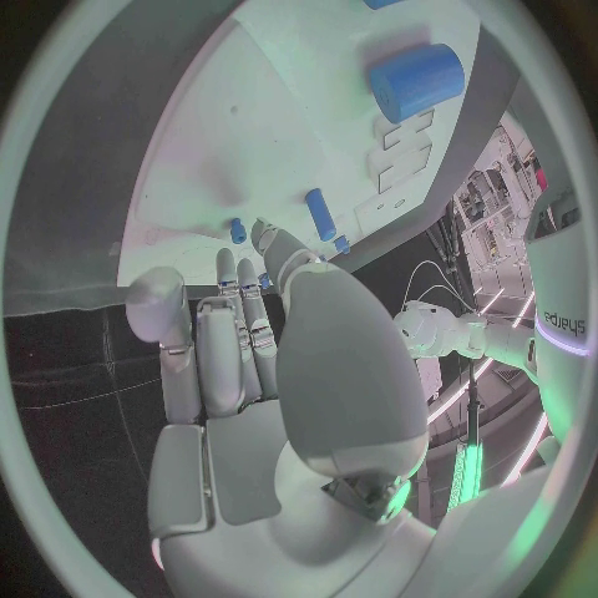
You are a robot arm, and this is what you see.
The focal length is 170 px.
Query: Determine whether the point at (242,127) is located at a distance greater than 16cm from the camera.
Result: no
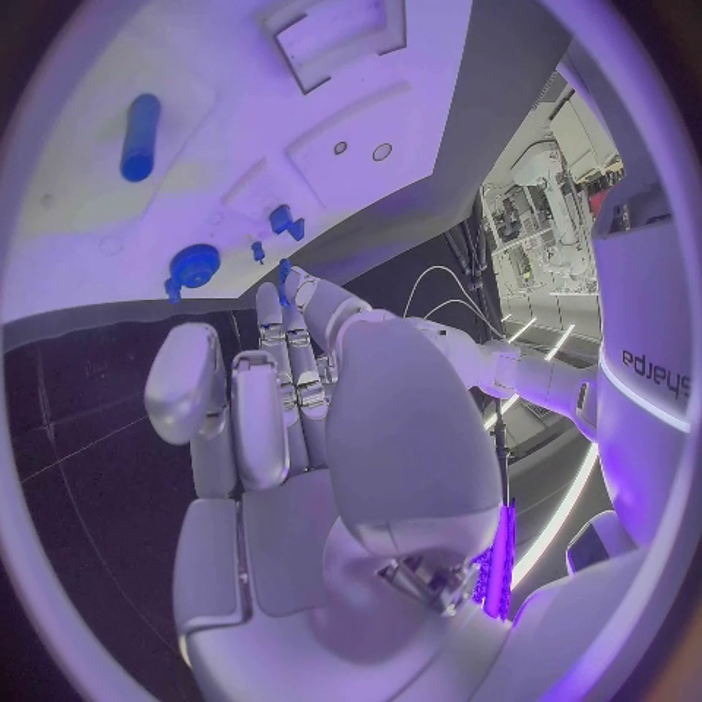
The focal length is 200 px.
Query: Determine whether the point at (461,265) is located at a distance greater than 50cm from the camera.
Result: yes
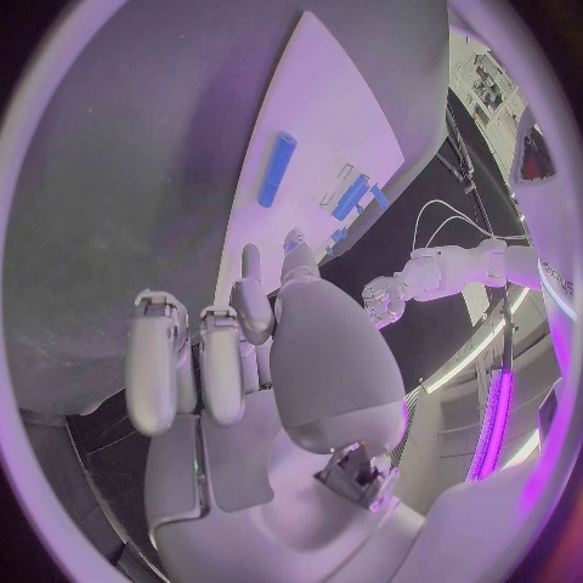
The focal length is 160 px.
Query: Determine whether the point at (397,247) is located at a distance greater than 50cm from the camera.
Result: yes
